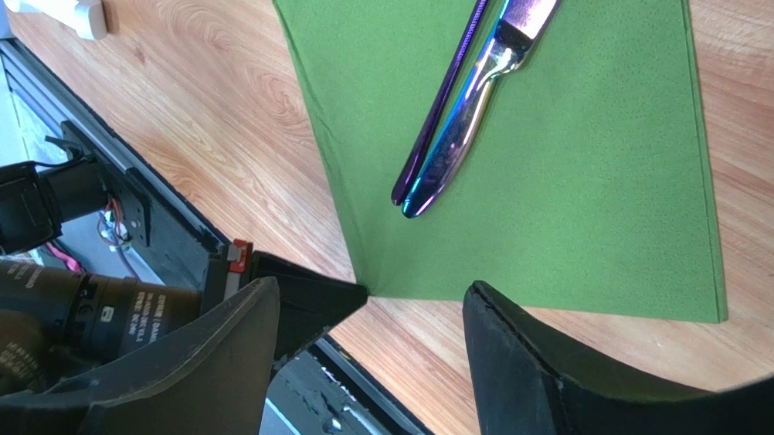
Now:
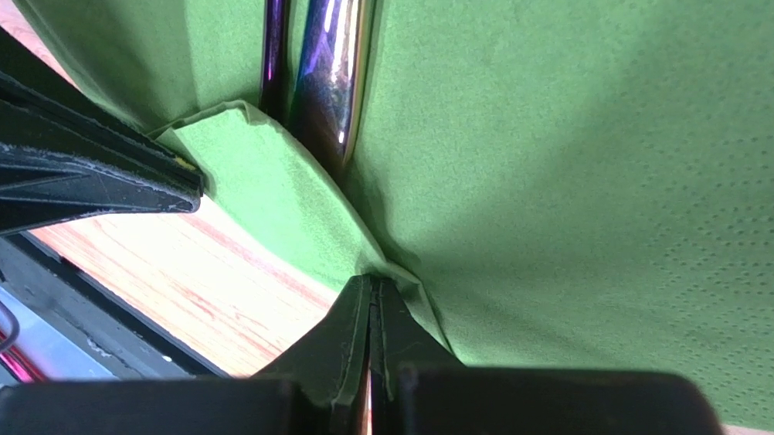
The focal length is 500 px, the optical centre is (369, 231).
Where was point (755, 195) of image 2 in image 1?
[635, 197]
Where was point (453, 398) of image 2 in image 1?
on the gripper
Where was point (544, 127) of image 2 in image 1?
[554, 161]
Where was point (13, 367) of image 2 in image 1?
hidden
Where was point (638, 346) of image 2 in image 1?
[589, 281]
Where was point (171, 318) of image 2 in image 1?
hidden
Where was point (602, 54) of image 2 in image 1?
[579, 132]
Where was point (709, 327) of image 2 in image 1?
[620, 267]
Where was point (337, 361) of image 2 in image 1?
on the gripper
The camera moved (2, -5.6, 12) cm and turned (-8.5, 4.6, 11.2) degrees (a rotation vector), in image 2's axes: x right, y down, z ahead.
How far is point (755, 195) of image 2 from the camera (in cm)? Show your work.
In image 1: (635, 197)
Lens distortion: small
Corrected for the turn = (635, 197) rotated by (8.5, -4.6, -11.2) degrees = (574, 77)
Disparity in x = 574 − 755 = -181 px
Pixels from centre = 574 − 369 = 205 px
Depth = (focal length × move right − pixels from centre × move ahead) / disparity = (500 × 2 − 205 × 12) / (-181) = (1000 − 2460) / (-181) = -1460 / (-181) = 8.1 cm
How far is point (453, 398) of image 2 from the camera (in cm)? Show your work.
In image 1: it moves with the camera, so can't triangulate
Estimated depth ≈ 3.3 cm
